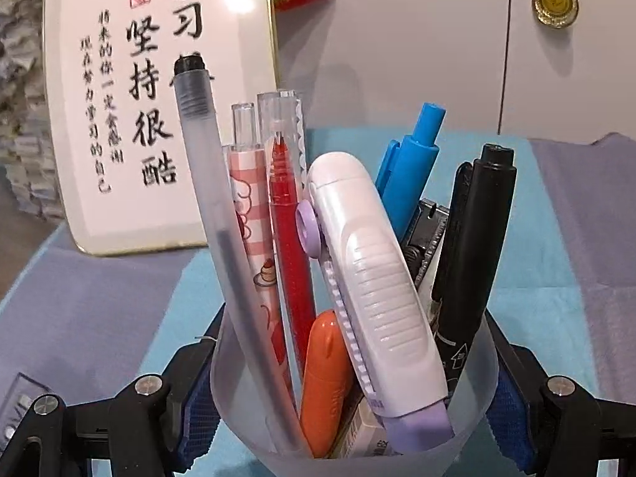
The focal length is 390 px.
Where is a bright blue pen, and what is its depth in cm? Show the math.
Location: (414, 157)
Endpoints: (383, 159), (428, 177)
Apparent span = sqrt((428 - 383)**2 + (177 - 159)**2) = 48 px
Real span ~ 1.3 cm
Distance = focal length * real span / apparent span = 390 * 1.3 / 48 = 10.6 cm
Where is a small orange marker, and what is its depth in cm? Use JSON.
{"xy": [328, 381], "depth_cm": 9.3}
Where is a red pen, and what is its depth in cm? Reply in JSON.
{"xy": [289, 232], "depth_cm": 9.6}
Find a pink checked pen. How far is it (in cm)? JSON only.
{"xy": [252, 207], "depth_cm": 9.4}
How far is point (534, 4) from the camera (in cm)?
39.5
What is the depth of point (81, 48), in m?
0.213
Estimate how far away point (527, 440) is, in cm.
6.3
